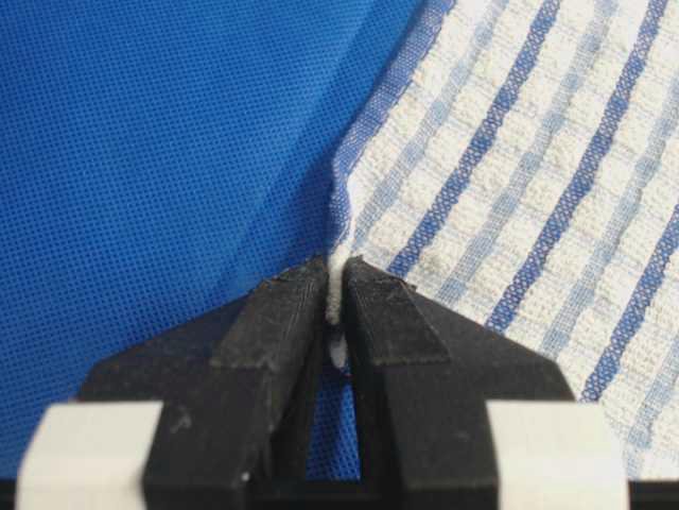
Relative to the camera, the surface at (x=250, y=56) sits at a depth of 155 millimeters.
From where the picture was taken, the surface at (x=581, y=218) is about 166 millimeters away.
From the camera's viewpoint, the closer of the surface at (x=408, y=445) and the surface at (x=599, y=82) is the surface at (x=408, y=445).
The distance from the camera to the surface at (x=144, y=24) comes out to 155 millimeters.
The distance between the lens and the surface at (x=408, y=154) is 162 millimeters.
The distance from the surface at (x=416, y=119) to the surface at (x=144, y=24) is 67 millimeters.
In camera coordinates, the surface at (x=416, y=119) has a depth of 163 millimeters.
